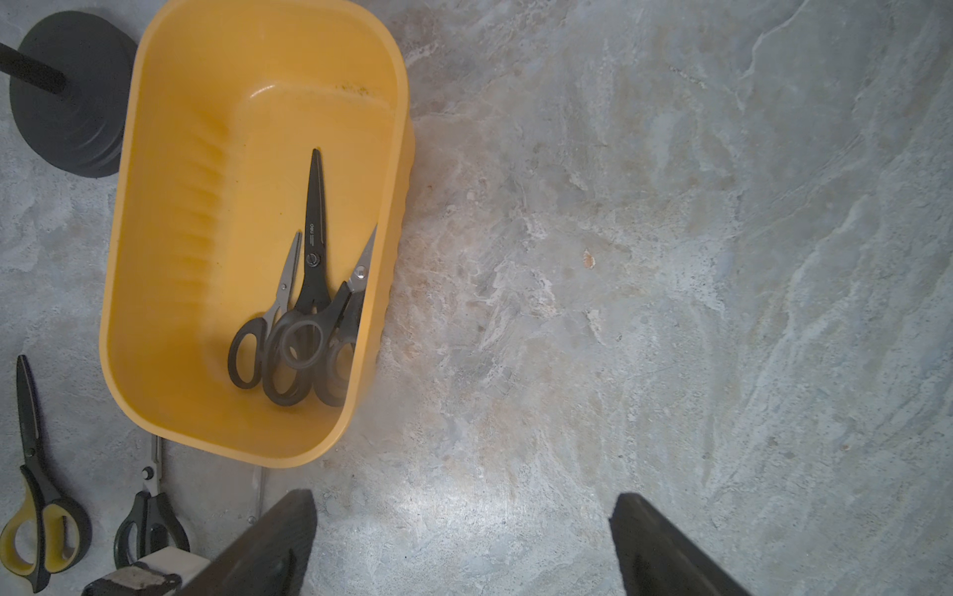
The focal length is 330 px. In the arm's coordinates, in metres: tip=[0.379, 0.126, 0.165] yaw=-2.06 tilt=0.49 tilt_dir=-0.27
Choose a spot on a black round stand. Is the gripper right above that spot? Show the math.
Black round stand: pixel (71, 65)
Going straight down, the gripper lands at: (488, 392)
Error right in the image: about -0.315 m
Error up in the image: about 0.231 m
Image right, in the arm's axes = (cos(yaw), sin(yaw)) = (cos(-2.06), sin(-2.06)) = (-0.470, -0.883)
Image up, in the arm's axes = (-sin(yaw), cos(yaw)) = (0.883, -0.470)
Move = error right * image right + error up * image up = -0.315 * (-0.470, -0.883) + 0.231 * (0.883, -0.470) = (0.352, 0.170) m
New position = tip + move = (0.379, 0.126) + (0.352, 0.170) = (0.731, 0.296) m
Distance to move = sqrt(0.352^2 + 0.170^2) = 0.391 m
Lined up (within 0.02 m)? 0.391 >= 0.02, so no
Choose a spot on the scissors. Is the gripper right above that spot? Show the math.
Scissors: pixel (150, 518)
Going straight down, the gripper lands at: (488, 392)
Error right in the image: about -0.277 m
Error up in the image: about -0.102 m
Image right, in the arm's axes = (cos(yaw), sin(yaw)) = (cos(-2.06), sin(-2.06)) = (-0.470, -0.883)
Image up, in the arm's axes = (-sin(yaw), cos(yaw)) = (0.883, -0.470)
Move = error right * image right + error up * image up = -0.277 * (-0.470, -0.883) + (-0.102) * (0.883, -0.470) = (0.040, 0.293) m
New position = tip + move = (0.379, 0.126) + (0.040, 0.293) = (0.419, 0.419) m
Distance to move = sqrt(0.040^2 + 0.293^2) = 0.296 m
Lined up (within 0.02 m)? 0.296 >= 0.02, so no
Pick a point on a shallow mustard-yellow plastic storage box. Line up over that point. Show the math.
Shallow mustard-yellow plastic storage box: pixel (263, 79)
Going straight down, the gripper lands at: (488, 392)
Error right in the image: about -0.165 m
Error up in the image: about 0.216 m
Image right, in the arm's axes = (cos(yaw), sin(yaw)) = (cos(-2.06), sin(-2.06)) = (-0.470, -0.883)
Image up, in the arm's axes = (-sin(yaw), cos(yaw)) = (0.883, -0.470)
Move = error right * image right + error up * image up = -0.165 * (-0.470, -0.883) + 0.216 * (0.883, -0.470) = (0.268, 0.044) m
New position = tip + move = (0.379, 0.126) + (0.268, 0.044) = (0.647, 0.170) m
Distance to move = sqrt(0.268^2 + 0.044^2) = 0.272 m
Lined up before moving (within 0.02 m)? 0.272 >= 0.02, so no
